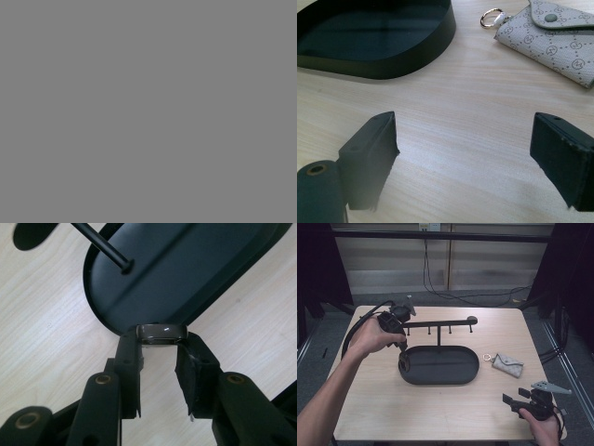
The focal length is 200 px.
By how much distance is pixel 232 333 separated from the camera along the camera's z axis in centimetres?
28.8

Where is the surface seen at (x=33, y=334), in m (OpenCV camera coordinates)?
(-0.154, -0.001, 0.263)

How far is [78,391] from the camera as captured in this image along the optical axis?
28.3cm

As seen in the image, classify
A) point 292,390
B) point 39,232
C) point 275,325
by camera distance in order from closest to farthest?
point 39,232 → point 275,325 → point 292,390

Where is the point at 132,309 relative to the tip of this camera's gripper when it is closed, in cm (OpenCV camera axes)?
(-2.6, -4.0, 15.6)

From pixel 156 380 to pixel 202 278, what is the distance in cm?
15.4

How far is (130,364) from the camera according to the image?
0.076 meters

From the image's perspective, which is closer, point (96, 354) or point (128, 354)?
point (128, 354)

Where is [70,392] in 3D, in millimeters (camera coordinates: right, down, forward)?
(-111, 83, 282)

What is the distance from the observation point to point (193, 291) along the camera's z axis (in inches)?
10.75

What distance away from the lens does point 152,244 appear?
10.13 inches

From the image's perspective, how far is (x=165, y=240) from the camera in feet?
0.846

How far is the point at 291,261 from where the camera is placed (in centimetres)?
27.9

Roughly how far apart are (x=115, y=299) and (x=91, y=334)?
0.058 metres

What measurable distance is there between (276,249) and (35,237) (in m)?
0.314

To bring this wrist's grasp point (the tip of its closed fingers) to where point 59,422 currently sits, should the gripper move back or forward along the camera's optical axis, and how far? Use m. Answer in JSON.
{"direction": "back", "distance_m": 0.053}

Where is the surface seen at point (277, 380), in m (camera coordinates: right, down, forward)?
(0.191, 0.068, 0.305)

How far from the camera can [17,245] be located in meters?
0.244

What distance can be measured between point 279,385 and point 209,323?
0.146 meters

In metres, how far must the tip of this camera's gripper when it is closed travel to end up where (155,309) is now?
0.164

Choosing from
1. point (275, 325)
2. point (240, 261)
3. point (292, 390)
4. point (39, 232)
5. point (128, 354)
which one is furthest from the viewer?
point (292, 390)

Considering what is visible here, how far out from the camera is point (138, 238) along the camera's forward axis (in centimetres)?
25.4

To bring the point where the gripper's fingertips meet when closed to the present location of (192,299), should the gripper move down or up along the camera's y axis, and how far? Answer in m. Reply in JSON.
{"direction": "up", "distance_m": 0.054}

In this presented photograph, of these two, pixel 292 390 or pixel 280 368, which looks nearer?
pixel 280 368

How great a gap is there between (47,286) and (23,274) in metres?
0.033

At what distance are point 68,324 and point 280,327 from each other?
29.5 centimetres

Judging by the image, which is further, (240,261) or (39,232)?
(240,261)
